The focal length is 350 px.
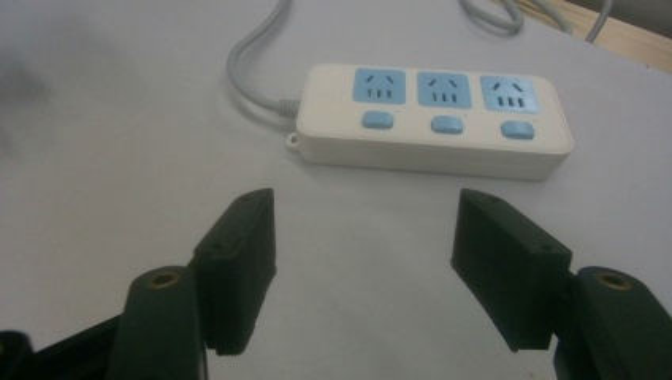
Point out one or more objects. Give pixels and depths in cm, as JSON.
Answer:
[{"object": "power strip", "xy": [431, 121], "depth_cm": 21.2}]

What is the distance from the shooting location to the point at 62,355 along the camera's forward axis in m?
0.061

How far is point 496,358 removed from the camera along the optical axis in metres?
0.165

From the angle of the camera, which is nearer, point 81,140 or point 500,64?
point 81,140

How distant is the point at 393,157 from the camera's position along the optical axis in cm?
21.5

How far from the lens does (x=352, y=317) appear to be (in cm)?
17.6

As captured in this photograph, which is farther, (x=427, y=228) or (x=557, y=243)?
(x=427, y=228)

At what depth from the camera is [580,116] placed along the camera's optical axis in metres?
0.254

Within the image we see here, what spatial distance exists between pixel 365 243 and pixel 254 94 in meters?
0.130

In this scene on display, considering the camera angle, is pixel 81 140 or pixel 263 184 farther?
pixel 81 140

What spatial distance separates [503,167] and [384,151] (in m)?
0.074

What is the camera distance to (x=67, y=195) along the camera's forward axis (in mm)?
221

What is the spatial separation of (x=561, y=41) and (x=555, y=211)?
185mm

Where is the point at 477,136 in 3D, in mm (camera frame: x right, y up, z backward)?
(84, 31, -204)

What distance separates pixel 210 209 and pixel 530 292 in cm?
18.5

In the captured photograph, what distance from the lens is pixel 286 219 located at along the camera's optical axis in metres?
0.209

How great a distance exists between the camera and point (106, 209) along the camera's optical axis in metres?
0.214

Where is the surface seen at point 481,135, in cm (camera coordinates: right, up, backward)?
(8.7, 3.2, -20.5)
